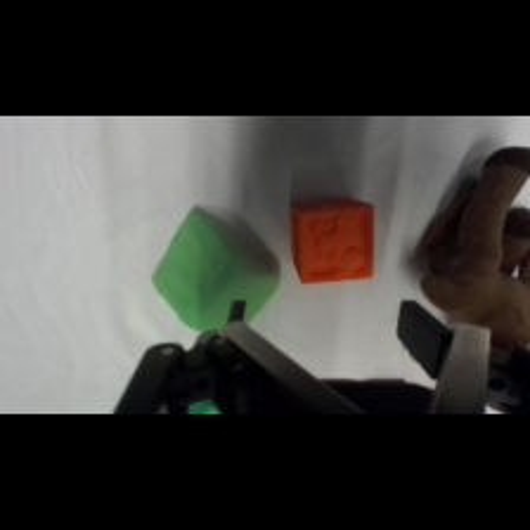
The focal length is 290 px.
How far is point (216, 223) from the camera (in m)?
0.244
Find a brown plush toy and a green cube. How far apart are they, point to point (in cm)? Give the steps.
Brown plush toy: at (474, 251), depth ≈ 21.4 cm
Green cube: at (207, 268), depth ≈ 22.4 cm
Difference in the image plane ≈ 20.2 cm
Depth difference = 22.4 - 21.4 = 1.0 cm
Total distance = √(difference in the image plane² + depth difference²) = √(20.2² + 1.0²) = 20.2 cm
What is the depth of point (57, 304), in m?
0.273
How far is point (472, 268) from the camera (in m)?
0.215
